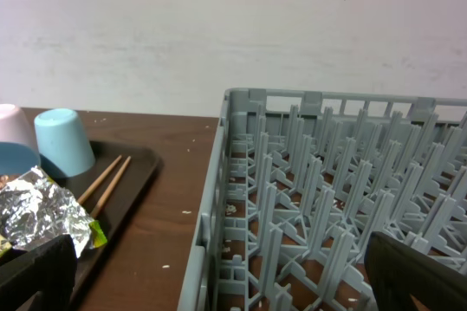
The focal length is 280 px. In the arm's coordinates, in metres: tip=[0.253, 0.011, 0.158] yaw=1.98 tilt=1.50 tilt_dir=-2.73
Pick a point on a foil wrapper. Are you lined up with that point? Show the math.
Foil wrapper: at (35, 212)
Spot straight below the gripper: below the picture
Error right in the picture ≈ -0.176 m
Error up in the picture ≈ 0.135 m
Picture right, in the arm's axes = (cos(yaw), sin(yaw)) = (cos(1.98), sin(1.98)) = (-0.398, 0.917)
Picture up, in the arm's axes = (-sin(yaw), cos(yaw)) = (-0.917, -0.398)
Move = error right × picture right + error up × picture up = -0.176 × (-0.398, 0.917) + 0.135 × (-0.917, -0.398) = (-0.054, -0.215) m
Target = tip + move = (0.253, 0.011) + (-0.054, -0.215) = (0.199, -0.204) m
Distance to move = √((-0.054)² + (-0.215)²) = 0.222 m
Lined up (within 0.02 m)? 0.222 ≥ 0.02, so no
